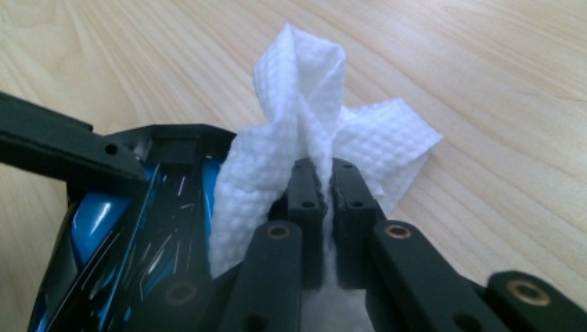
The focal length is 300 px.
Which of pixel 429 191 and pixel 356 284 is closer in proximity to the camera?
pixel 356 284

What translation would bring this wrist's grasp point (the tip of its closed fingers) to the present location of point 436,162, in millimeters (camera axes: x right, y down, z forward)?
(47, -8, 4)

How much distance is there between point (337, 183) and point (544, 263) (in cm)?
7.6

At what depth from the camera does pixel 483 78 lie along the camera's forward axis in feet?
0.44

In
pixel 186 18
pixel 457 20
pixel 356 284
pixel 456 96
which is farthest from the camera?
pixel 186 18

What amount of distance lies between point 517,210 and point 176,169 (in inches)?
4.57

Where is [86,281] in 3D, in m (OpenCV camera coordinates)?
(-0.057, 0.032, 0.083)

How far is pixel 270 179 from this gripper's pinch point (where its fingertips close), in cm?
3.7

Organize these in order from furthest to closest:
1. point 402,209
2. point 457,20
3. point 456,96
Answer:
point 457,20, point 456,96, point 402,209

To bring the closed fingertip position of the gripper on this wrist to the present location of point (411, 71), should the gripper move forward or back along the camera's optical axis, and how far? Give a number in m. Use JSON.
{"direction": "forward", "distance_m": 0.028}

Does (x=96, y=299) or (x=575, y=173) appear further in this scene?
(x=575, y=173)

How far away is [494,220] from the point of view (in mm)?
104

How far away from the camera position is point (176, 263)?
77 millimetres

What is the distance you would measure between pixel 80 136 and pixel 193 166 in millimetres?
30

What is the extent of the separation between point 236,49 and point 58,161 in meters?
0.11

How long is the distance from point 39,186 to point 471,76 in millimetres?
200

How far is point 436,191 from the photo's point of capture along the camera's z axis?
0.365 ft

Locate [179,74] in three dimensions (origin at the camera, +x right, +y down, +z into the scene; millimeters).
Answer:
(-60, -48, 158)

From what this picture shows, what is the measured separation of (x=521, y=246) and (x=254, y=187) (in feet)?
0.30

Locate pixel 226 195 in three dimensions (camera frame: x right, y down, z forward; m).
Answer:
(-0.016, 0.007, 0.074)

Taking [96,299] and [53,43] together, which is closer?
[96,299]

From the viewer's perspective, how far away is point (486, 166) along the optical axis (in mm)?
113

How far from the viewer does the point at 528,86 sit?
12.9cm

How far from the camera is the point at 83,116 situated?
152 mm

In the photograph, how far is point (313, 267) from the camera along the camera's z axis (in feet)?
0.24

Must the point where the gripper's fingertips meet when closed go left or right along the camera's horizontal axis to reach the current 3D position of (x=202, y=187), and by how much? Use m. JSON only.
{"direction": "left", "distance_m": 0.037}

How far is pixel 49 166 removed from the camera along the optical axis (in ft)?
0.26
